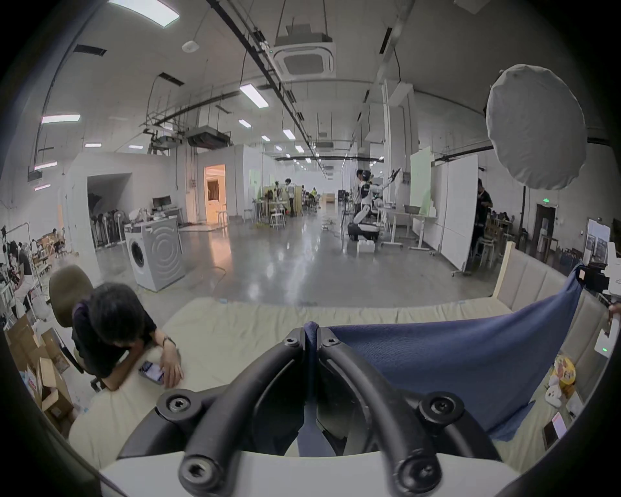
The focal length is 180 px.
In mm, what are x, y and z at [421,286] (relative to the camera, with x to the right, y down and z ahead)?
(1418, 471, 2050)

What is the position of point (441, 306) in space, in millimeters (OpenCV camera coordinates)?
(736, 323, 838)

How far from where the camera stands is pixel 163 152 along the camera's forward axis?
4.983m

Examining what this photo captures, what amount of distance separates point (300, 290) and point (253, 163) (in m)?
6.203

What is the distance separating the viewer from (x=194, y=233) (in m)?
4.898

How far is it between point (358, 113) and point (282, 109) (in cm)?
282.7

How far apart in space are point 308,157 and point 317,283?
5807 mm

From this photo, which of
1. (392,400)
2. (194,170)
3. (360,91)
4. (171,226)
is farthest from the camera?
(194,170)

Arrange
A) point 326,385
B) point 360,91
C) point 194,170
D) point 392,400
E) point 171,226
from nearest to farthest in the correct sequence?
point 392,400, point 326,385, point 171,226, point 360,91, point 194,170

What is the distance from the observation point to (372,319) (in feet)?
2.644

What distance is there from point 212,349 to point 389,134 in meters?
6.379

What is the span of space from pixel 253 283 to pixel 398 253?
261.3cm

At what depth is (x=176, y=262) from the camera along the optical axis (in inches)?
79.77

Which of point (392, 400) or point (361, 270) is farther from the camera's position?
point (361, 270)

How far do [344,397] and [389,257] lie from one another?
333.5cm

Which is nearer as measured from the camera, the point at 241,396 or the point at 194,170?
the point at 241,396

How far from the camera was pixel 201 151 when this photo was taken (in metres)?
5.989

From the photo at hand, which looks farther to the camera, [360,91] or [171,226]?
[360,91]

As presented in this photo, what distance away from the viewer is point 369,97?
15.010 feet

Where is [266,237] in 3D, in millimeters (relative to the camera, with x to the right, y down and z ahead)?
(-1067, -293, 4412)

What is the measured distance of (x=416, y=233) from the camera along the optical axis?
438.4cm

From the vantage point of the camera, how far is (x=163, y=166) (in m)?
5.038

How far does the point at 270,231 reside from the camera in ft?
16.507
